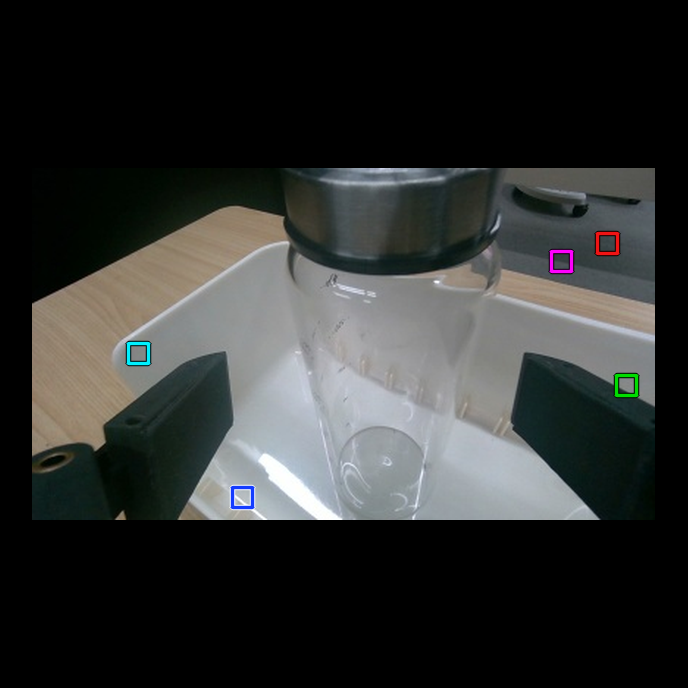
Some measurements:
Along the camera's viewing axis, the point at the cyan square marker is 6.0 inches out.
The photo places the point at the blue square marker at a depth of 7.2 inches.
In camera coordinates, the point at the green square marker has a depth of 5.5 inches.
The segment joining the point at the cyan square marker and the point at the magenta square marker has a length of 63.5 inches.
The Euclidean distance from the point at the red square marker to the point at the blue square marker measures 71.5 inches.
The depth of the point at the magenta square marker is 52.9 inches.
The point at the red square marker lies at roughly 55.4 inches from the camera.
